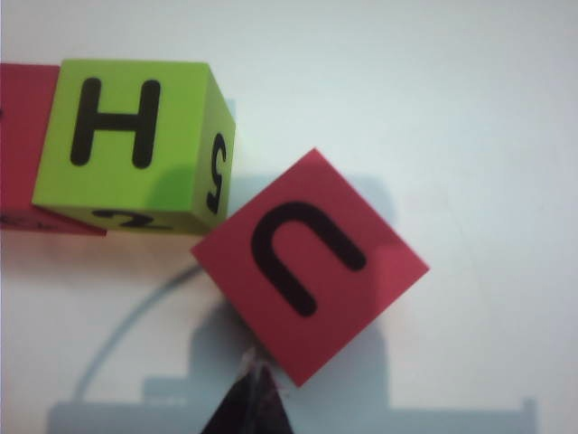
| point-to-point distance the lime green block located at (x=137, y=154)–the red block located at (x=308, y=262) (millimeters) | 61 |
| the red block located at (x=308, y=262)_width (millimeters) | 48 |
